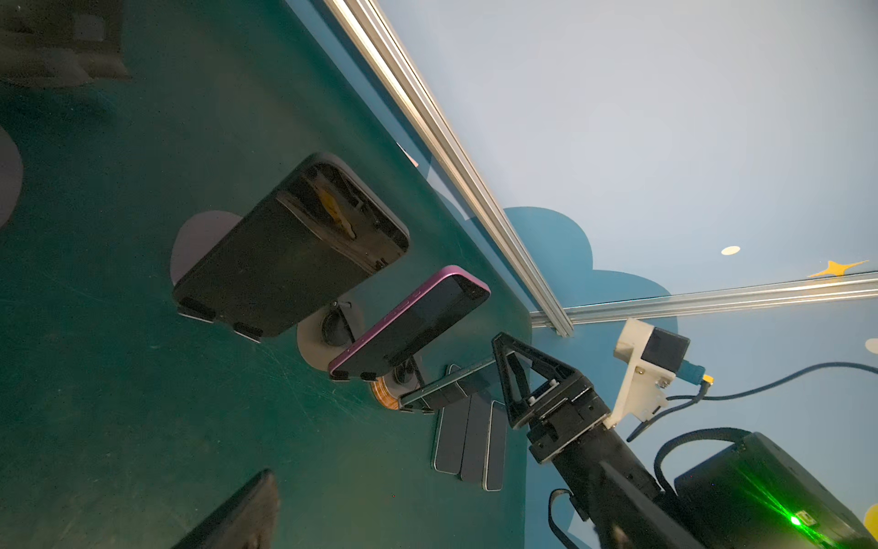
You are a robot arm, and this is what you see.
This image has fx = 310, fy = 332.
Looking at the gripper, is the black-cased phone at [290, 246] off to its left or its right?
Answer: left
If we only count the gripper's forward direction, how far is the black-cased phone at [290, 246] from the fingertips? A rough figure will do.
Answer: about 10 cm
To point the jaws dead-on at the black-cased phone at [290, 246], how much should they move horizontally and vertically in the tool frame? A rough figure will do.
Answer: left 8 cm; up 4 cm
